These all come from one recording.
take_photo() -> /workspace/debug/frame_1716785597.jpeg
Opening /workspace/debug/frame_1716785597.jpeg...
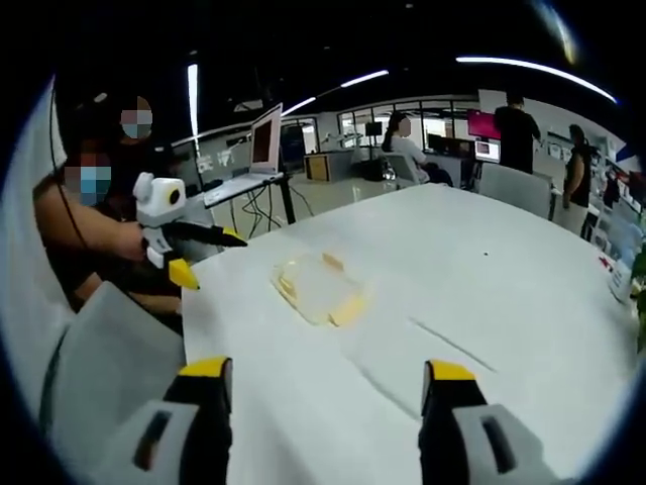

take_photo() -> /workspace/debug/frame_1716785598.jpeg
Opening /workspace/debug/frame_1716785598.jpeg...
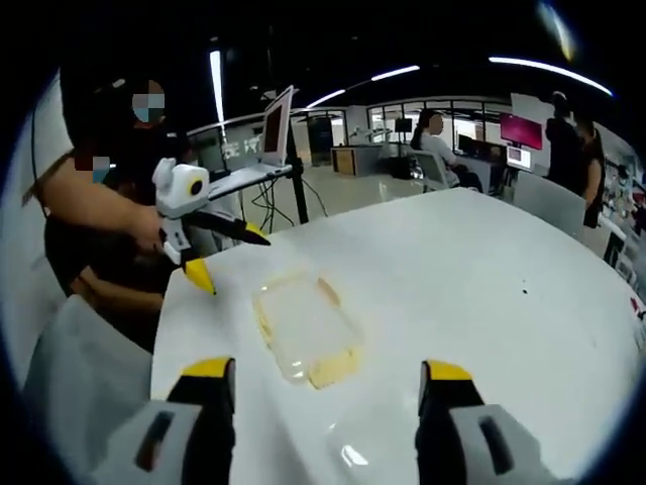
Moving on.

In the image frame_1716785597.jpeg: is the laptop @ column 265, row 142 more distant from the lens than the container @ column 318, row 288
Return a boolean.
true
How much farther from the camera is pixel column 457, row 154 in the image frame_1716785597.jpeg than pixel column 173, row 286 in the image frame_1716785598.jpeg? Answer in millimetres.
2893
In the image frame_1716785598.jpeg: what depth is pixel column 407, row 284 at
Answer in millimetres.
319
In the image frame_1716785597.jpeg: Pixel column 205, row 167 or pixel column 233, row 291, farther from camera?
pixel column 205, row 167
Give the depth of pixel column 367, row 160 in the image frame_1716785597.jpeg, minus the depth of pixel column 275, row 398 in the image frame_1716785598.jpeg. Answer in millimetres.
4175
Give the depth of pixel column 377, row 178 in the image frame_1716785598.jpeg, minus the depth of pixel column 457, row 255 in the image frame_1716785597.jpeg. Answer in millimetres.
3681
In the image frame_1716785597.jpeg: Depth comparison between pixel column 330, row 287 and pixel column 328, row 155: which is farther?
pixel column 328, row 155
